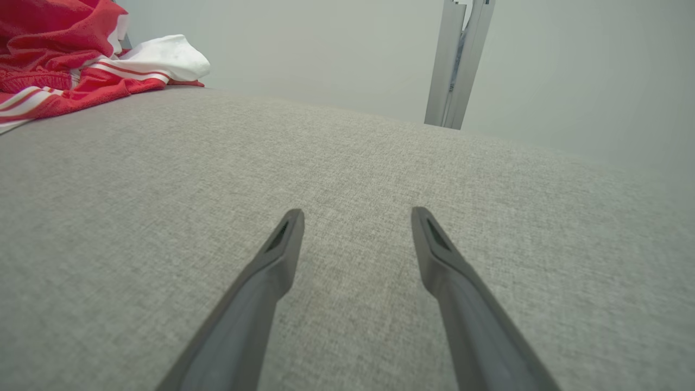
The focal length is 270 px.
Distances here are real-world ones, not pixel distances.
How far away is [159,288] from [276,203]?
0.200 feet

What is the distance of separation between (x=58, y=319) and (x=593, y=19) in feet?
2.04

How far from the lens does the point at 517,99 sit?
470 mm

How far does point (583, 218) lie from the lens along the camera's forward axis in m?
0.14

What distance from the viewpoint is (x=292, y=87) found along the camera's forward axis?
0.66 meters

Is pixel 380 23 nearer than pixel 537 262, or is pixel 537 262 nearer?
pixel 537 262

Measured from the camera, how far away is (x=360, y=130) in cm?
22.1

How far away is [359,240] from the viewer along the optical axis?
0.392 feet

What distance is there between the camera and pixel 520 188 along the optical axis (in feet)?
0.52

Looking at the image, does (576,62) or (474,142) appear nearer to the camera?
(474,142)

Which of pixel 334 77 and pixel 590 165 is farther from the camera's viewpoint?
pixel 334 77

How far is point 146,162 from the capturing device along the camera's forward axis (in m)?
0.18

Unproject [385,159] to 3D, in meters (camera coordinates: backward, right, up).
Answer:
(-0.179, 0.026, 0.023)

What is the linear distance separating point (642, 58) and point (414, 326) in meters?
0.55

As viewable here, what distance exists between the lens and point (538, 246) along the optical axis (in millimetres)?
120

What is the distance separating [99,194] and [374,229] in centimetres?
15.9

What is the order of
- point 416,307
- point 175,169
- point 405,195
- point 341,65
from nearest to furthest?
point 416,307, point 405,195, point 175,169, point 341,65

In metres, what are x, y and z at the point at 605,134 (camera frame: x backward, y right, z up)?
(-0.436, 0.437, 0.101)

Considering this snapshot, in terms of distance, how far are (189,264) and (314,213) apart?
58 mm

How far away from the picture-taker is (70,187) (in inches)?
6.18

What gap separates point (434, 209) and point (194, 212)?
0.403 ft

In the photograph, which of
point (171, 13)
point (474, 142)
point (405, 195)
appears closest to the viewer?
point (405, 195)

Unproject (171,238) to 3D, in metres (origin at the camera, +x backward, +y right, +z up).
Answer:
(-0.122, -0.081, -0.020)
